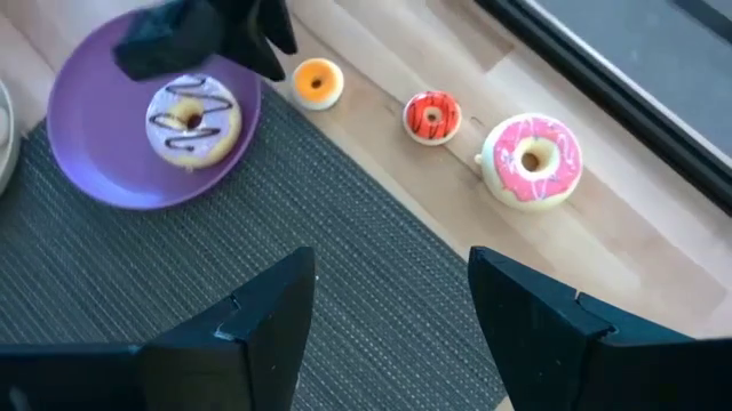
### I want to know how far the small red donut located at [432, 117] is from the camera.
Approximately 33.8 cm.

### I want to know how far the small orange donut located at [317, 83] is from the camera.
Approximately 34.7 cm.

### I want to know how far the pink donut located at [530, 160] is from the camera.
Approximately 32.2 cm.

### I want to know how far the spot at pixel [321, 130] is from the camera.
Approximately 35.0 cm.

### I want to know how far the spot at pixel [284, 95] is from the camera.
Approximately 35.8 cm.

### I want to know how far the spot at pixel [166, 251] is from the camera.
Approximately 33.4 cm.

